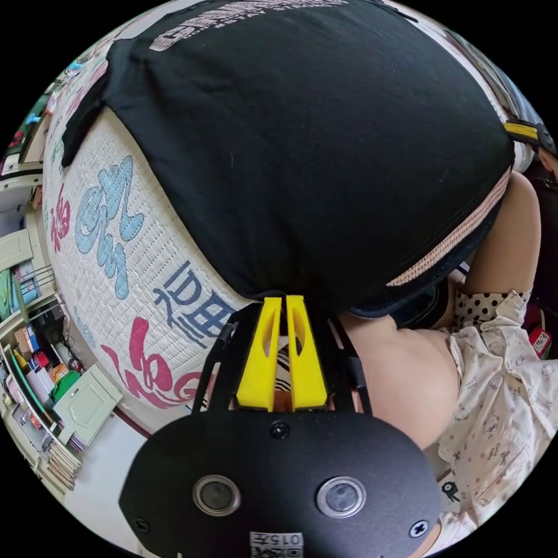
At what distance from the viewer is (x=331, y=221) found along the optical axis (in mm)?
140

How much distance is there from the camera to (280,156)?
0.424 feet

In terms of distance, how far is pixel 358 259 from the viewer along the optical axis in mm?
148

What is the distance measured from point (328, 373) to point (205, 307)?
0.494 ft

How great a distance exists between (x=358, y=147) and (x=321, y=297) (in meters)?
0.146

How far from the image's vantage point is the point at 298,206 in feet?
0.457

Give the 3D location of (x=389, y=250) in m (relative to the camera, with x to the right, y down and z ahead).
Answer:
(0.103, -0.028, 0.143)

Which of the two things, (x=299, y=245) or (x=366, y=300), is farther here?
(x=366, y=300)

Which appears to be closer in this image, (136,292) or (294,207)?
(294,207)

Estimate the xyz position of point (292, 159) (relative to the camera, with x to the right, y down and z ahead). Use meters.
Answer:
(0.010, -0.101, 0.129)

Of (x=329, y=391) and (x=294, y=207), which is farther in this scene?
(x=294, y=207)

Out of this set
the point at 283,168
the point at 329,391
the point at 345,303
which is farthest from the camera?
the point at 345,303

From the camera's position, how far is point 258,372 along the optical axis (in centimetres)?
6.8

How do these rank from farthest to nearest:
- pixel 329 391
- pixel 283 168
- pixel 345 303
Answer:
pixel 345 303, pixel 283 168, pixel 329 391

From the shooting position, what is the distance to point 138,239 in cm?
16.5

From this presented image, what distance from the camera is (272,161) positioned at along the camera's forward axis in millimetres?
131

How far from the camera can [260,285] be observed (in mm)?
164

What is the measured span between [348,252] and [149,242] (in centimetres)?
20.8

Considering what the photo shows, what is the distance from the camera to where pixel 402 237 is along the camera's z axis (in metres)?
0.138

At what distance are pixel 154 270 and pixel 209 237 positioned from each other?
0.086 m

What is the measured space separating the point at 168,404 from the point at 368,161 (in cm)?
45.1

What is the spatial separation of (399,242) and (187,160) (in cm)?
21.6

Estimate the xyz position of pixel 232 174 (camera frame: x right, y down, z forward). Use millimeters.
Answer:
(-41, -92, 136)
